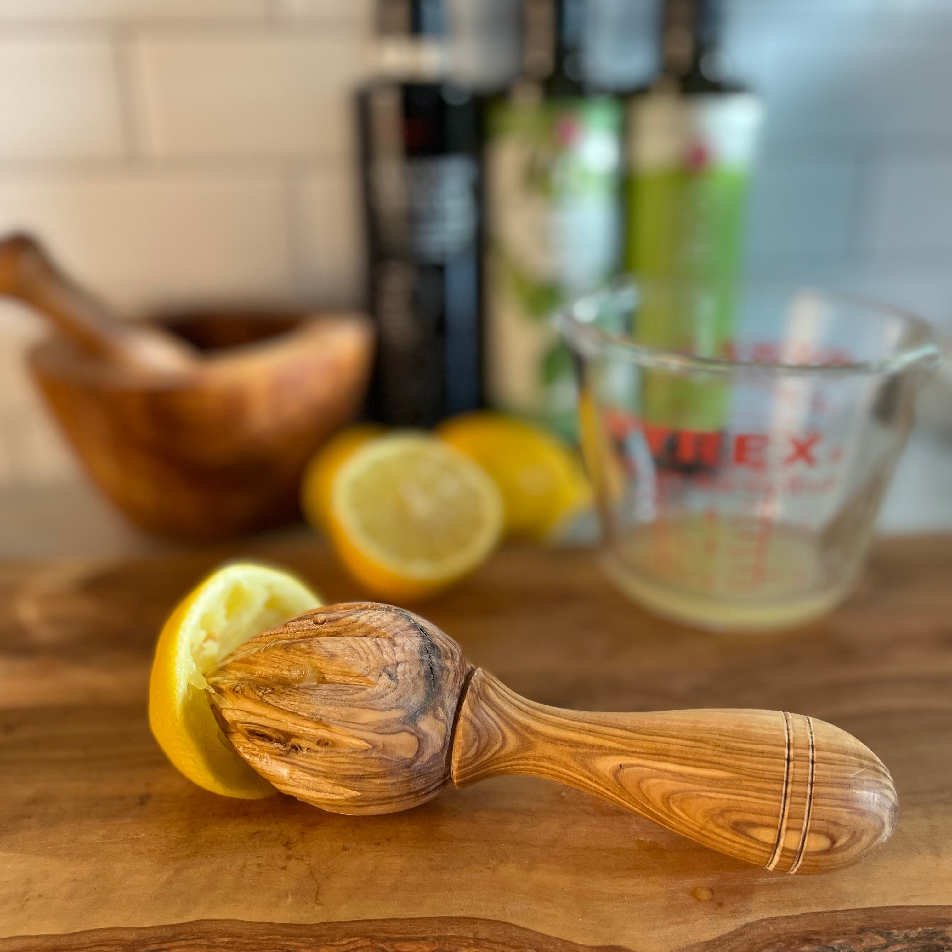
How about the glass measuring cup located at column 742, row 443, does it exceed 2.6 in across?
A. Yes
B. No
A
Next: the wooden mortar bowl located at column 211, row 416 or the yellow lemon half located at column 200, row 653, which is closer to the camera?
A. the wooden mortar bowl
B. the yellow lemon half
B
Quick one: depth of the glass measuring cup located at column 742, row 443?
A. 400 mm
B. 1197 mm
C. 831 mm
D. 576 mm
A
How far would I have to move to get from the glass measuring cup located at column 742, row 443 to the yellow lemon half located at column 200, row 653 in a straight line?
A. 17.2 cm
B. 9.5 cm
A
